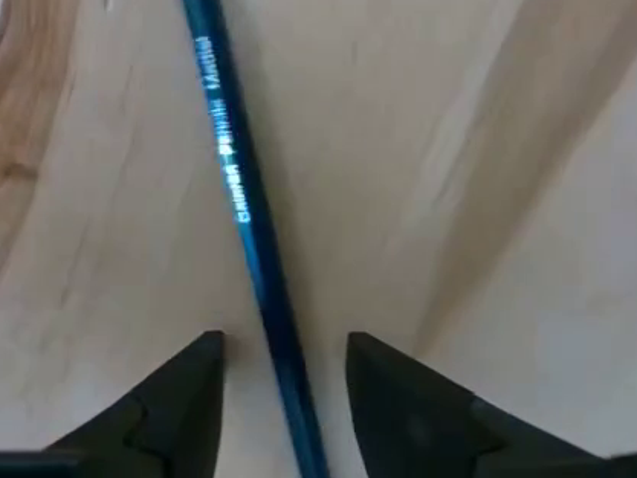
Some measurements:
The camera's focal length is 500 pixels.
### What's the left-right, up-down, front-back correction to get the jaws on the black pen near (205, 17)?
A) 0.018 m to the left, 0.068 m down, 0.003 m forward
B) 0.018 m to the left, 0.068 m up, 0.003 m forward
B)

